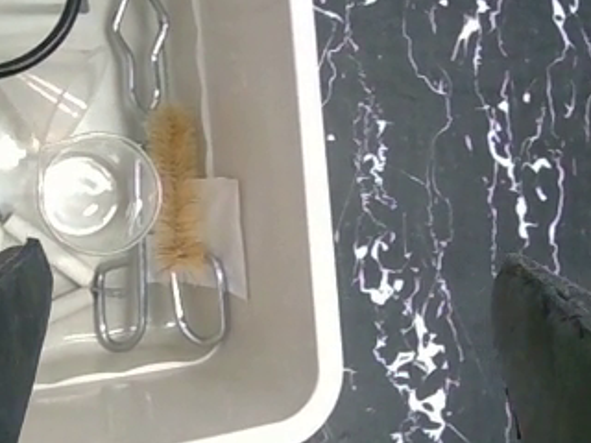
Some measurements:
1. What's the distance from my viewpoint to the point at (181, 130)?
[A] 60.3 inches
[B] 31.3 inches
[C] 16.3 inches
C
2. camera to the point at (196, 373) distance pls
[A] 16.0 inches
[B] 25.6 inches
A
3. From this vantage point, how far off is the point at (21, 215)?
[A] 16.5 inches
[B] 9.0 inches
A
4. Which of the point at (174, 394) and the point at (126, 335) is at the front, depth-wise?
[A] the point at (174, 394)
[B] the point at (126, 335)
A
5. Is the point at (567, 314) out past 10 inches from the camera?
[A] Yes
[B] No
B
